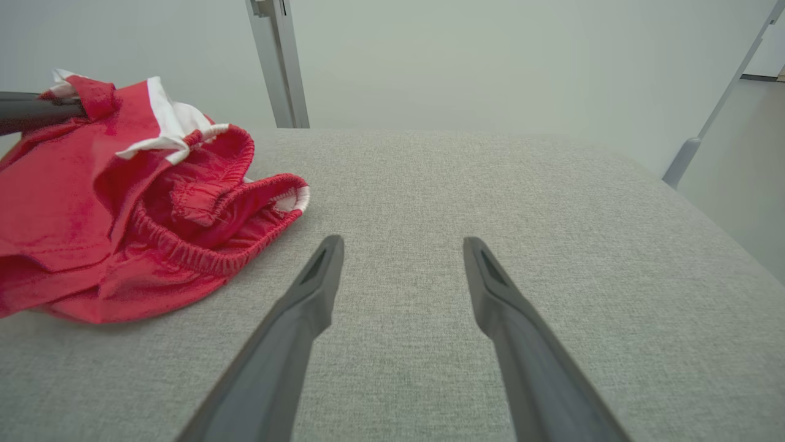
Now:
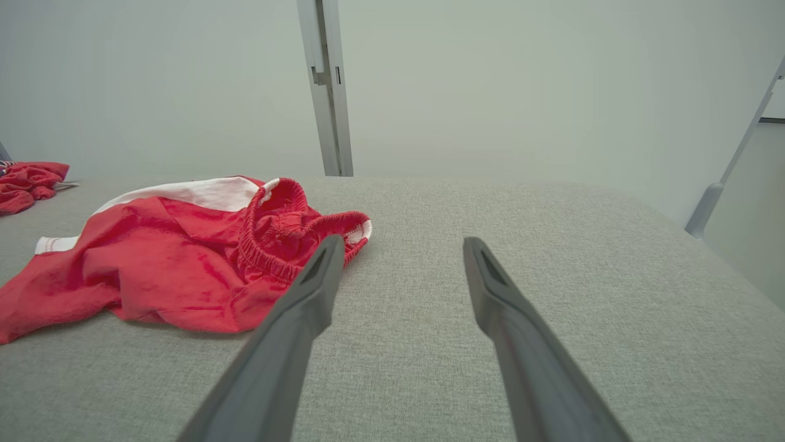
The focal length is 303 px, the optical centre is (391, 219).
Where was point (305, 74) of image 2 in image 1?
[242, 4]
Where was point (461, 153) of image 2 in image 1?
[431, 102]
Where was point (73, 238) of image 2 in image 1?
out of view
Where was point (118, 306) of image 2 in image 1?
out of view
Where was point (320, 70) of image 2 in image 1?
[261, 0]
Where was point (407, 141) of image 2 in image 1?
[370, 88]
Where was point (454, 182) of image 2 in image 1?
[418, 133]
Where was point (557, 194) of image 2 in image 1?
[535, 146]
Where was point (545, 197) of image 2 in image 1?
[521, 150]
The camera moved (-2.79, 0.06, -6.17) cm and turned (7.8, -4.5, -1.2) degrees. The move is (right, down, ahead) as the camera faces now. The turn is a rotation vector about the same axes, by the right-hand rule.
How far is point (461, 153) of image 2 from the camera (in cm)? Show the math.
In image 1: (431, 102)
Lens distortion: small
Without the rotation = (431, 102) rotated by (-7.8, 4.5, 1.2) degrees = (455, 147)
Disparity in x = 455 - 461 = -6 px, too small to triangulate
Estimated depth ≈ 75.0 cm
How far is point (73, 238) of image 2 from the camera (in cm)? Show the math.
In image 1: out of view, so can't triangulate
Estimated depth ≈ 32.6 cm
